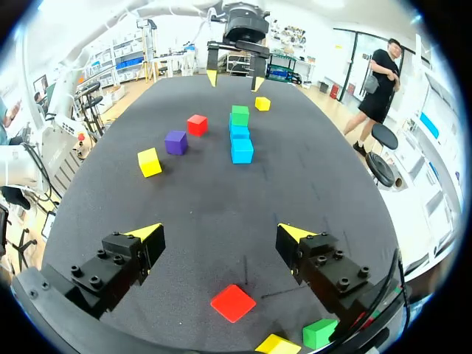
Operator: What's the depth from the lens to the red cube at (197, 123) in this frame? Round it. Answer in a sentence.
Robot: I'd say 28 cm.
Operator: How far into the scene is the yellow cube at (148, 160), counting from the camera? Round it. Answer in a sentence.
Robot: It's about 21 cm away.
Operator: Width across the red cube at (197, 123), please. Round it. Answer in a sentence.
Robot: It's about 4 cm across.
